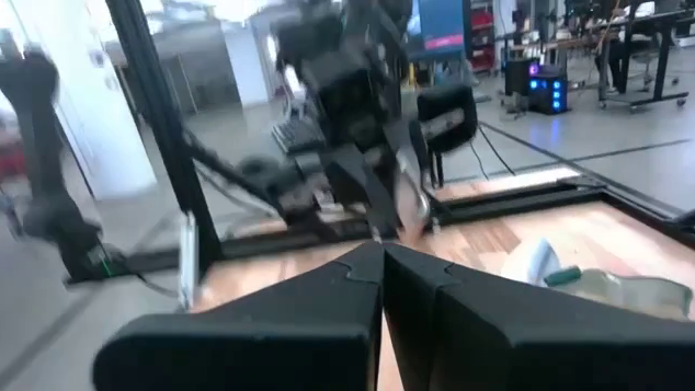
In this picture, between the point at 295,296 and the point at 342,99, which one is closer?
the point at 295,296

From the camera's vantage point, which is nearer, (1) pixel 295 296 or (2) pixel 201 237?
(1) pixel 295 296

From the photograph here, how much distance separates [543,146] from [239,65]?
3.557 meters

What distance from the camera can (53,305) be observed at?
2.118 m

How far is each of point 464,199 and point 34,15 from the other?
430.0cm

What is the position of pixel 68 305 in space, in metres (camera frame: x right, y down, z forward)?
(-1.657, 0.651, 2.094)

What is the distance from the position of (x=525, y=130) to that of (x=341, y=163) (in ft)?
14.859

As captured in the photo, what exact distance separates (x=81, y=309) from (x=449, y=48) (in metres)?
2.365

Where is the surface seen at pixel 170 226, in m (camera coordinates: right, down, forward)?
(-1.480, 0.257, 2.968)

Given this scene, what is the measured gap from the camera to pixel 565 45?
4451mm

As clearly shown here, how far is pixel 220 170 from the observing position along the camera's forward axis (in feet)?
1.983

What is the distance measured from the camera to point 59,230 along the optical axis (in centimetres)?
61.3

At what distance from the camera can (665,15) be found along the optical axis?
12.549 feet

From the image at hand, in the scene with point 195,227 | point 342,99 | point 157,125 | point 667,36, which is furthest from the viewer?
point 667,36

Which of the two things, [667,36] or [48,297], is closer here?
[48,297]

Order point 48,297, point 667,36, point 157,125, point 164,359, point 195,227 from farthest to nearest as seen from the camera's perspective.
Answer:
point 667,36
point 48,297
point 195,227
point 157,125
point 164,359

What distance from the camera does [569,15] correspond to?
171.09 inches

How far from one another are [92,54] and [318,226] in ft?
13.036

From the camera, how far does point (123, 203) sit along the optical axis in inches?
147.55

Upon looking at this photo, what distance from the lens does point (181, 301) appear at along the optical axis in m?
0.559

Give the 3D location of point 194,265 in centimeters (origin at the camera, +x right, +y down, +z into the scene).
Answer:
(-25.6, 11.7, 59.4)

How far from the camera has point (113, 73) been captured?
140.15 inches

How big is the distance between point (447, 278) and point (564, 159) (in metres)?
3.738
